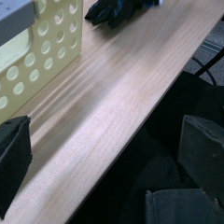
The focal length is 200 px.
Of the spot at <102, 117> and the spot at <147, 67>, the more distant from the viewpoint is the spot at <147, 67>.
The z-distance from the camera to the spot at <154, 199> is 18.0 centimeters.
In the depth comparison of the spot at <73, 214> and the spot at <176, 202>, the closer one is the spot at <73, 214>.
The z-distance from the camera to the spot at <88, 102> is 16.1 centimeters.
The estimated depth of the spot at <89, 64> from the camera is 18.3 centimeters.
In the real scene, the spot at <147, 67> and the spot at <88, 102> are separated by 6.6 centimeters, point to point.
